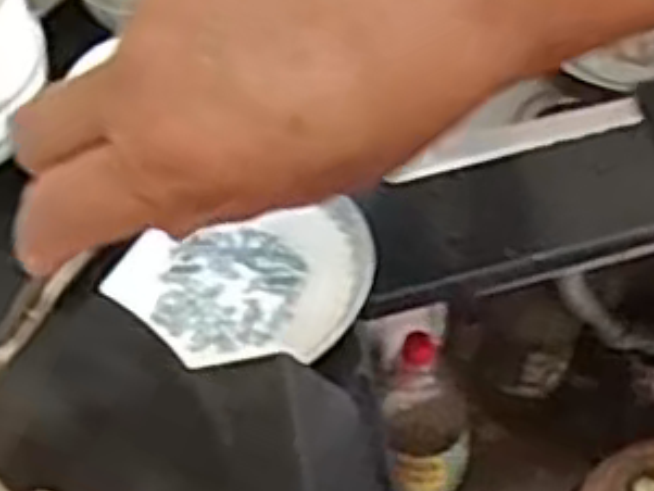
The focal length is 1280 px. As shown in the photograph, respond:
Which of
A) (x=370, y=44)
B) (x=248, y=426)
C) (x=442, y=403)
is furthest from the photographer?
(x=442, y=403)

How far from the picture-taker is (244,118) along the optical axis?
0.305 meters

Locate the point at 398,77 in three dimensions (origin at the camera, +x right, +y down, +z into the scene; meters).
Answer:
(0.017, -0.040, 0.306)

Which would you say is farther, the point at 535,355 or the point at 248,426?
the point at 535,355

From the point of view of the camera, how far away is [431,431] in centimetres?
153.1

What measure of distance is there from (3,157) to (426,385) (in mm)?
767

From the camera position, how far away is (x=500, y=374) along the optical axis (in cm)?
162.6

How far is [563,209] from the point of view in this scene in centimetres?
102.2

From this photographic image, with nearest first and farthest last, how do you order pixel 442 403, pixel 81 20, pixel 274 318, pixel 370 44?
pixel 370 44, pixel 274 318, pixel 81 20, pixel 442 403

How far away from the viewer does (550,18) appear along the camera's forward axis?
310 mm

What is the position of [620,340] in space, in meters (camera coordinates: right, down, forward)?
(0.325, 0.105, 1.406)

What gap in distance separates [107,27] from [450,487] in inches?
33.85

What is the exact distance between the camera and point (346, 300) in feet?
2.461

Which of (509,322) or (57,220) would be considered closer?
(57,220)

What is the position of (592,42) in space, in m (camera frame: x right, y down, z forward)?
(0.066, -0.051, 0.316)

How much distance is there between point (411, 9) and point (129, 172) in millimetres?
79

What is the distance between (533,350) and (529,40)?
4.240 ft

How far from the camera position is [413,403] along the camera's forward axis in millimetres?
1502

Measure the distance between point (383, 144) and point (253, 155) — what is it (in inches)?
1.24

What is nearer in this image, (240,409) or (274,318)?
(240,409)

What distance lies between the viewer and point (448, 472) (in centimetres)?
156.9

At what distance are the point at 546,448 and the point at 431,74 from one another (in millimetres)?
1443

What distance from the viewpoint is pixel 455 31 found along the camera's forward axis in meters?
0.306
